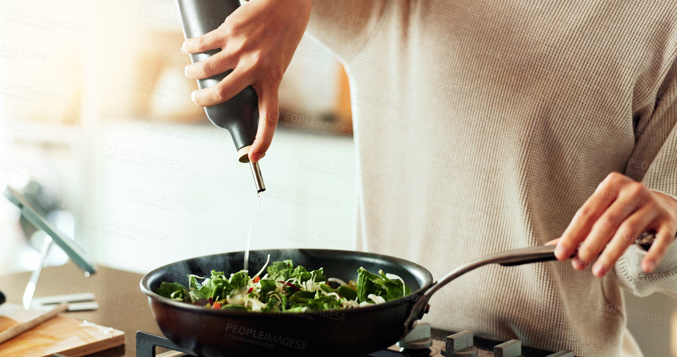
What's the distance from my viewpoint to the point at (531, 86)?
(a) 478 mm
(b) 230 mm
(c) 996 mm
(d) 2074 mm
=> c
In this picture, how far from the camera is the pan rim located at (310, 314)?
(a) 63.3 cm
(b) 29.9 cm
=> a
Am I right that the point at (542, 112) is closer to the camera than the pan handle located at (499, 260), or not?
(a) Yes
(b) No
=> b
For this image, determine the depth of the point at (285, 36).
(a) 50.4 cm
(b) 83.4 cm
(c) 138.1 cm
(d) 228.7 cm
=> b
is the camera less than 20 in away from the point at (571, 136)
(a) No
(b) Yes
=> a
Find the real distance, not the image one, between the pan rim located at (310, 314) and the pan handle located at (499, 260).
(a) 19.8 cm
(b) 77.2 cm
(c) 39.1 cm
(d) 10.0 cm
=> a
